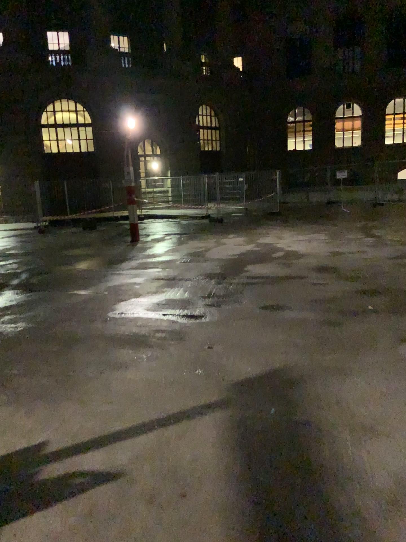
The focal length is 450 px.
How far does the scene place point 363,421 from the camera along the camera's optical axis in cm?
237

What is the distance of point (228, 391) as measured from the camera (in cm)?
279

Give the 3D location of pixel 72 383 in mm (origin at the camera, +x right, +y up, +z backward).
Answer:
(-876, -794, -3031)

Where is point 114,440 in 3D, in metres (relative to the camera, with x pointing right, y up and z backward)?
(-0.45, -0.89, -2.30)

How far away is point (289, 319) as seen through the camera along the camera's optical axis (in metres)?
4.29

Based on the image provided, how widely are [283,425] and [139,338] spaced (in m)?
1.83

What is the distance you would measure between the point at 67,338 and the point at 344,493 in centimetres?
278

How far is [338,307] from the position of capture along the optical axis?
462 cm

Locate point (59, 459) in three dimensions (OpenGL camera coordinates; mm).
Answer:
(-687, -933, -2166)

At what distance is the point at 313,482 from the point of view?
1.91 metres

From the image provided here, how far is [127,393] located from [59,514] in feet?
3.43

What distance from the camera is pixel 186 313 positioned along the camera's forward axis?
4.68 meters

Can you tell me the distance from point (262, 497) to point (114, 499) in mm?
611

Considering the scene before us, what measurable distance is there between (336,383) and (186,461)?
3.93 feet

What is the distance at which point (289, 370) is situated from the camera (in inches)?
121

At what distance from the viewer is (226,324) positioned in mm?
4254

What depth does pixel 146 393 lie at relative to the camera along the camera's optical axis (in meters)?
2.81

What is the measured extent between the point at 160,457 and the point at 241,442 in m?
0.40
